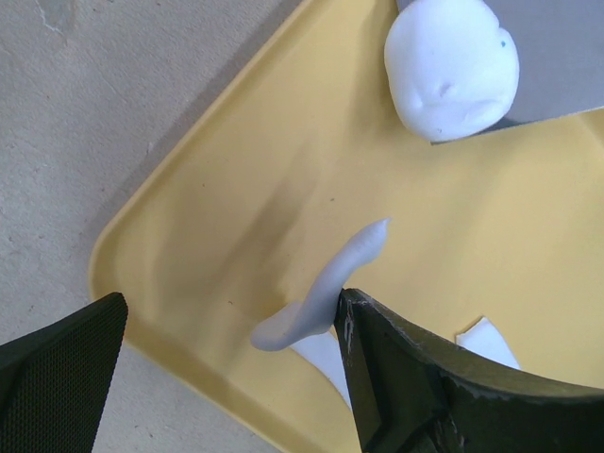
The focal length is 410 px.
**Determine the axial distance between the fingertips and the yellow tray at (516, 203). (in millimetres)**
About 61 millimetres along the axis.

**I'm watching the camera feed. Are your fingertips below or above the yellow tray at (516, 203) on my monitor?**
The fingertips appear below the yellow tray at (516, 203) in the shot.

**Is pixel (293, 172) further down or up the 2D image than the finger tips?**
In the 2D image, pixel (293, 172) appears further up.

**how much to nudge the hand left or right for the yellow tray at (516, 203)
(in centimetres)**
From here, 13.6 centimetres right.

